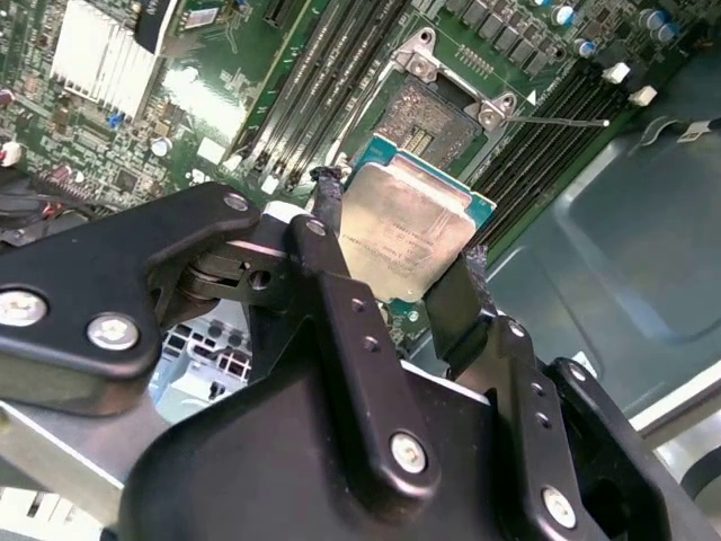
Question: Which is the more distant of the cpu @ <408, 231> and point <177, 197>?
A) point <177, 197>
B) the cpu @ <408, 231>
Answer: B

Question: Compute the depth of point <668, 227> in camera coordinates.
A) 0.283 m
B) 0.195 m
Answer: B

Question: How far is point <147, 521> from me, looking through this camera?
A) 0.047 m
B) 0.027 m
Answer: A

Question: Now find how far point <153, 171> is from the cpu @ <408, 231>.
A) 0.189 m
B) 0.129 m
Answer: A

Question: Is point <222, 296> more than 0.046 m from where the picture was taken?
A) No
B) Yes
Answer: B

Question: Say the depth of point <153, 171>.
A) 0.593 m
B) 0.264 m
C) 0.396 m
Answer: B

